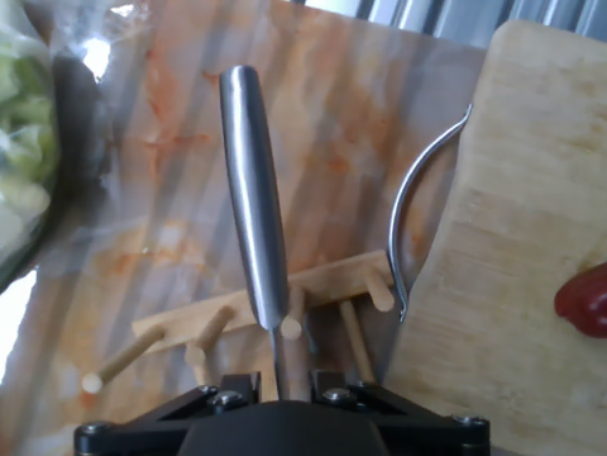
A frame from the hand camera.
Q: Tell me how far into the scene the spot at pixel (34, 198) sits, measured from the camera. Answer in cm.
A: 29.8 cm
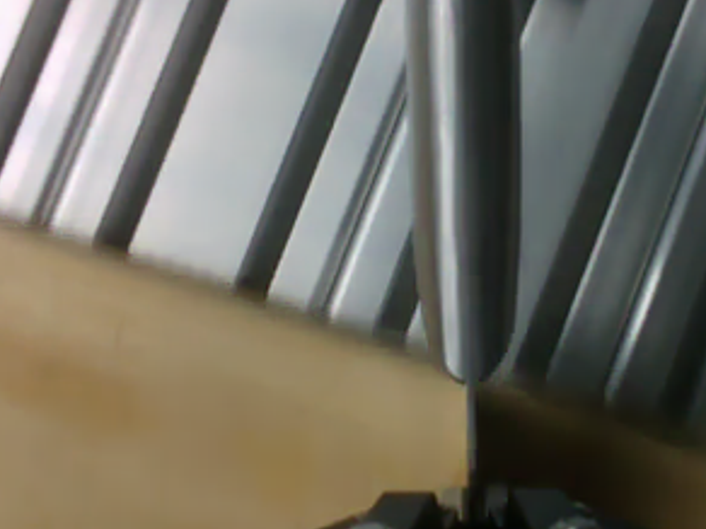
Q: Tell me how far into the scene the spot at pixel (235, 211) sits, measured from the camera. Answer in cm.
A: 30.4 cm
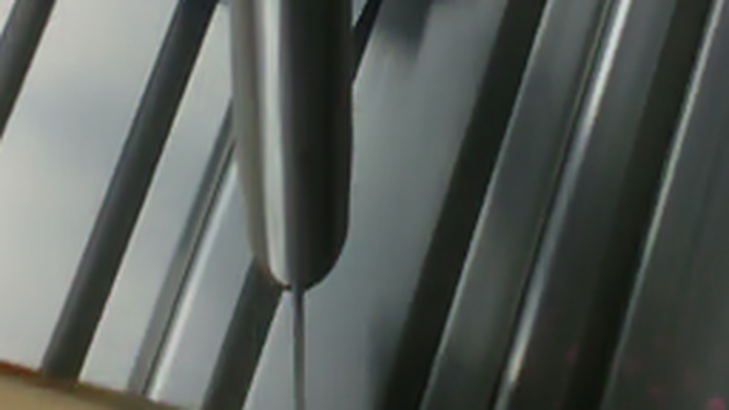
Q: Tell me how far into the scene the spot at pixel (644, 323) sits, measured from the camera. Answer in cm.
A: 31.0 cm
